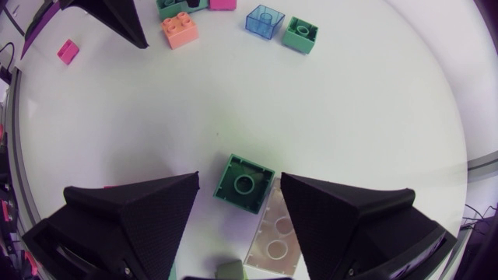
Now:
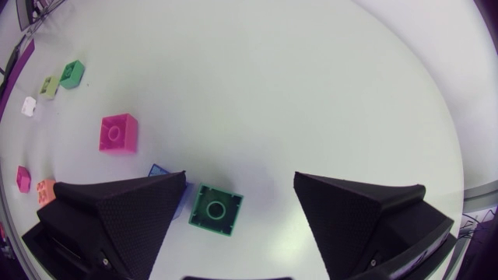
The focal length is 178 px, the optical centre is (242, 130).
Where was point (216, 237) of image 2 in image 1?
[296, 60]
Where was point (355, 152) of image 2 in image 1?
[374, 50]
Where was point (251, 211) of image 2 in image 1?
[318, 51]
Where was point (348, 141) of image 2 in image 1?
[369, 43]
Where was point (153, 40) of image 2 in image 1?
out of view
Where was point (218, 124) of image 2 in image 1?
[292, 9]
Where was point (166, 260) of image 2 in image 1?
[250, 74]
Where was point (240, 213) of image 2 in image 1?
[311, 50]
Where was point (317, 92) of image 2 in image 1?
[347, 16]
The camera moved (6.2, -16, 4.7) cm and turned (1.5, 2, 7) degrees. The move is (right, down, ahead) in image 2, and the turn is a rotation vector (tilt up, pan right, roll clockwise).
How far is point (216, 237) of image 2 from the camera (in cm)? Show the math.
In image 1: (296, 60)
Lens distortion: too large to triangulate
Estimated depth ≈ 12.4 cm
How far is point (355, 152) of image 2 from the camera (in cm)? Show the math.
In image 1: (374, 50)
Lens distortion: too large to triangulate
Estimated depth ≈ 15.2 cm
